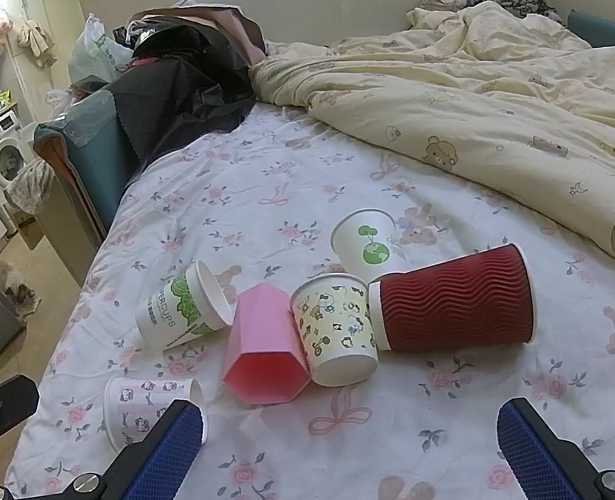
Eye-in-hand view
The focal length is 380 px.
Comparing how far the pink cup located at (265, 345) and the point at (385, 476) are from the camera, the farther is the pink cup located at (265, 345).
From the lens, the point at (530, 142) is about 427 mm away.
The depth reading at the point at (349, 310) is 286 mm.
